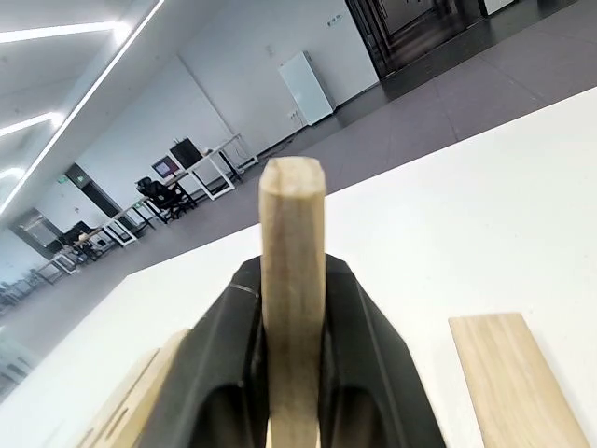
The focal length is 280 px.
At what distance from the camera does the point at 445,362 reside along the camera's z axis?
16.4cm

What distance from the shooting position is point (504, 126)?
33.8 centimetres

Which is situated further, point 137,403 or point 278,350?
point 137,403

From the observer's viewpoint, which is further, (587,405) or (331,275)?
(587,405)

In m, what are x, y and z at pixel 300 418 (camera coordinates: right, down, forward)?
(0.001, 0.045, 0.072)

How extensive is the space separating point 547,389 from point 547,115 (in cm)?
31.5

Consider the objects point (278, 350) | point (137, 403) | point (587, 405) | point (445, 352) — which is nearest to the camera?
point (278, 350)

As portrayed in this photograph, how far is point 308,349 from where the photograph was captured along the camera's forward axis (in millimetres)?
64

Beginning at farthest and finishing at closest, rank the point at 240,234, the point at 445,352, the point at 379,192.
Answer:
the point at 240,234, the point at 379,192, the point at 445,352

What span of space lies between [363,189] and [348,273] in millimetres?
362

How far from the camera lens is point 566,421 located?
0.368 feet

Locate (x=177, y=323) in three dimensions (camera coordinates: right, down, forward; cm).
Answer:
(-17.5, 12.1, 41.4)

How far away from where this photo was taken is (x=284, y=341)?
6.3 centimetres

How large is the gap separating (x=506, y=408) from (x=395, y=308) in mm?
98

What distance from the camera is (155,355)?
35.5 cm

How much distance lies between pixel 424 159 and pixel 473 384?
0.316m

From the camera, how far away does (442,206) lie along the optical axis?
283 mm

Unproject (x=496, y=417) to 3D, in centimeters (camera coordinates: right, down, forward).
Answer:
(8.9, 7.9, 12.5)

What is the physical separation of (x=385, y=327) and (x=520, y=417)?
0.111 metres

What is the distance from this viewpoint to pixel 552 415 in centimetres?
11.6

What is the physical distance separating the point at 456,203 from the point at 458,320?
0.147m

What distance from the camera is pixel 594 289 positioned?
15.0cm

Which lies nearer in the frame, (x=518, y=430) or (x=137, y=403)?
(x=518, y=430)
